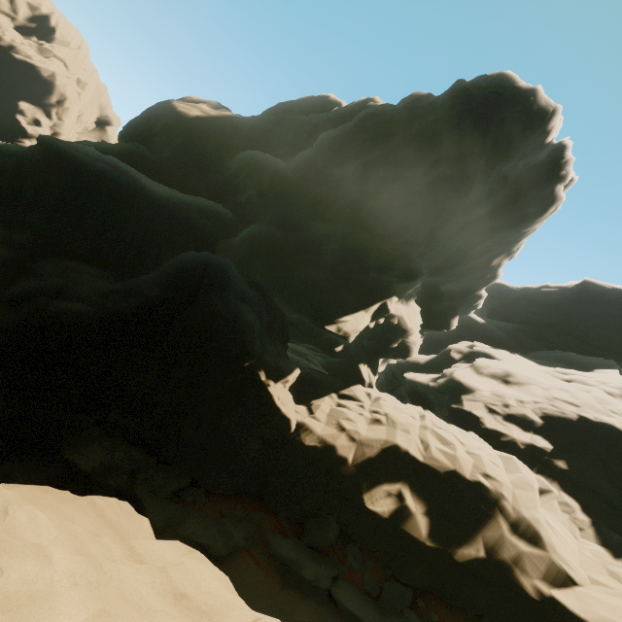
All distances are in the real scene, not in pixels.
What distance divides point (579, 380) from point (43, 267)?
3602 cm

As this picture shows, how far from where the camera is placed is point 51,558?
9.93 ft

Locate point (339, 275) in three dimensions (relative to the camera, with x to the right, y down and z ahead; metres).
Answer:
(1.74, -2.16, 18.92)

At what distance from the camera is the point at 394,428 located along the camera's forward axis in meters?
15.5

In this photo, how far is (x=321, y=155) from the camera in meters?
23.5

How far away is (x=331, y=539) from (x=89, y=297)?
13.9 meters

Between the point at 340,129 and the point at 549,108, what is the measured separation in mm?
15379

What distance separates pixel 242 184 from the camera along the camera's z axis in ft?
85.5

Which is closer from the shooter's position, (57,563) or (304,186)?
(57,563)

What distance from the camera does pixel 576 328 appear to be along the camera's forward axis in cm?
4369

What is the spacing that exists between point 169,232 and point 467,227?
22.6m

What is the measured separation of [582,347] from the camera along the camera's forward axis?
41562 millimetres

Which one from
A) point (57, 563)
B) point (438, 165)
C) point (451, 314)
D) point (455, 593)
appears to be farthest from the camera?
point (451, 314)

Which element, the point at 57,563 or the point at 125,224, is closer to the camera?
the point at 57,563

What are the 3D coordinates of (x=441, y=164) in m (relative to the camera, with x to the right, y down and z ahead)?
(8.85, -9.91, 21.06)

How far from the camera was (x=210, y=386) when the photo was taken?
14.9 metres

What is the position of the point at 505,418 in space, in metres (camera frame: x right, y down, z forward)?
(11.87, 6.54, 18.94)

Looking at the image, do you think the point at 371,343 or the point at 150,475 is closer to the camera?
the point at 150,475

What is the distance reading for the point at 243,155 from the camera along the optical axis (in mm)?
25844

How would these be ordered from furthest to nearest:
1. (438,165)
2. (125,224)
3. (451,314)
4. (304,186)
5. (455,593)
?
(451,314)
(304,186)
(438,165)
(125,224)
(455,593)

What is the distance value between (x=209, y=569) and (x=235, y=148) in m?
31.7

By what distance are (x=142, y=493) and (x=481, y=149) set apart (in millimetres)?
27714

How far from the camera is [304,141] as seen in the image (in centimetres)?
3222
